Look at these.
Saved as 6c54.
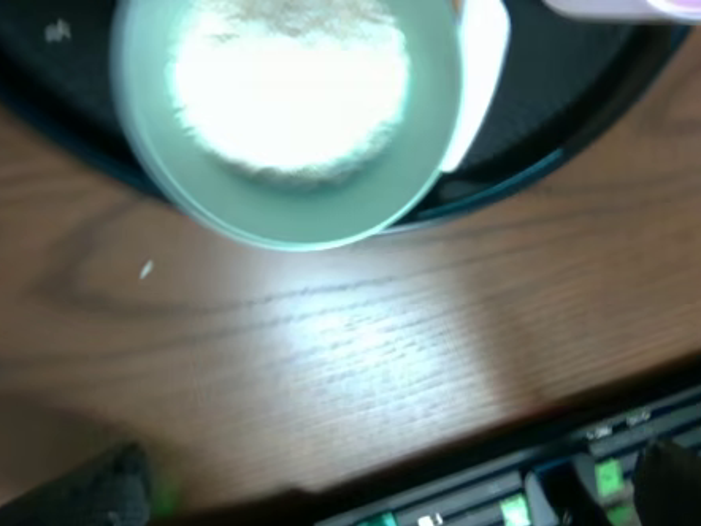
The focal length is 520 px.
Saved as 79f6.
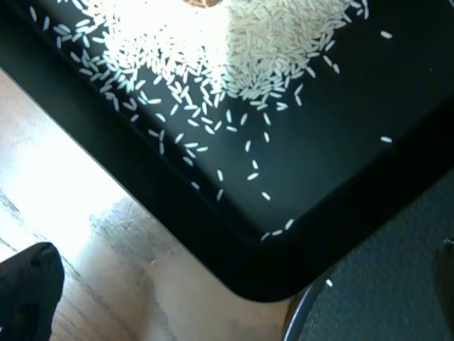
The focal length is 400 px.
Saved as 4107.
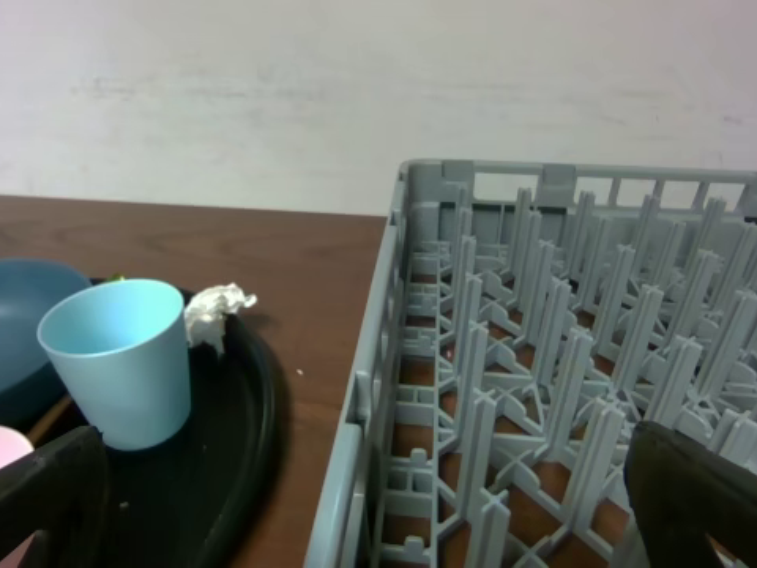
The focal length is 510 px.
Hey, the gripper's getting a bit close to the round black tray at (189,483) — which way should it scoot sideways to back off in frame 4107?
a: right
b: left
a
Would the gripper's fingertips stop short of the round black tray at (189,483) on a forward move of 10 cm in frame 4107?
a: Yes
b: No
a
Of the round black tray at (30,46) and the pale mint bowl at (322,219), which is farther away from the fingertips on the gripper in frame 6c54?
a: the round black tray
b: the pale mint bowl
a
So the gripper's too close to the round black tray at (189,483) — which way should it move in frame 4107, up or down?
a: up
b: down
a
